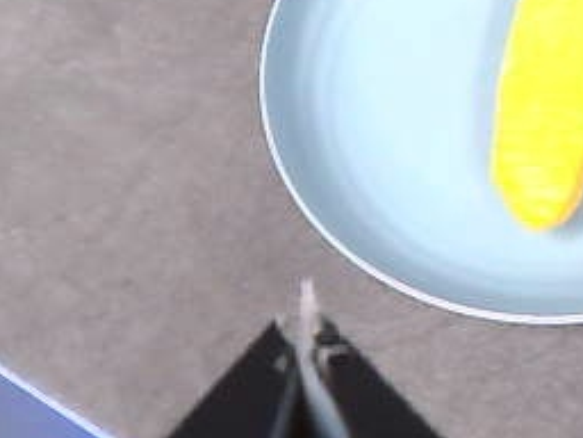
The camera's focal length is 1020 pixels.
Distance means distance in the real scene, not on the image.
Input: What is the distance between pixel (367, 379) and pixel (46, 192), measured point to point?
Output: It comes to 0.314 m.
Input: What is the distance between pixel (392, 42) and pixel (194, 12), measured point to point?
Output: It comes to 0.090 m.
Input: What is the distance between pixel (233, 174) and pixel (108, 217), measured point to point?
Output: It comes to 0.052 m.
Input: Pixel (392, 42) and pixel (367, 379): which is further from the camera?
Output: Pixel (392, 42), it's more distant.
